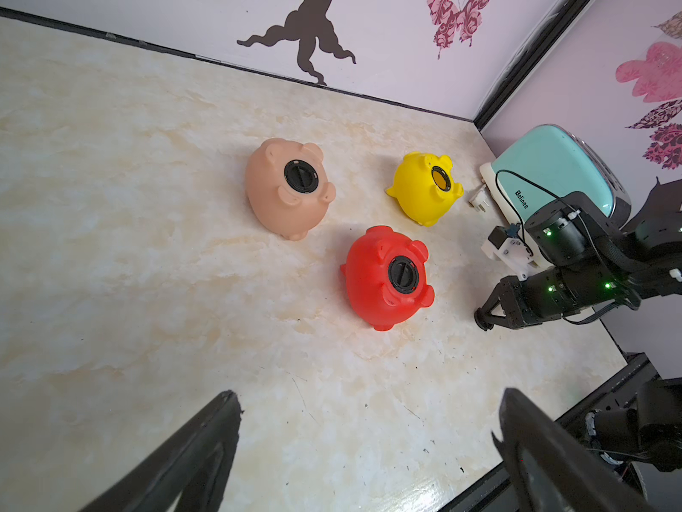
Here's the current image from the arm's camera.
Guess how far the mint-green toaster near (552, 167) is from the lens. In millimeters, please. 557
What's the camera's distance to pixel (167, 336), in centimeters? 31.4
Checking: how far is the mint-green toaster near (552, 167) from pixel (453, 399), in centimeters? 49.2
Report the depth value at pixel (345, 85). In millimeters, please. 686
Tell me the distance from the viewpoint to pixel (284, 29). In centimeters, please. 56.1
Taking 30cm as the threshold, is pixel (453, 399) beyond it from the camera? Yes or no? yes
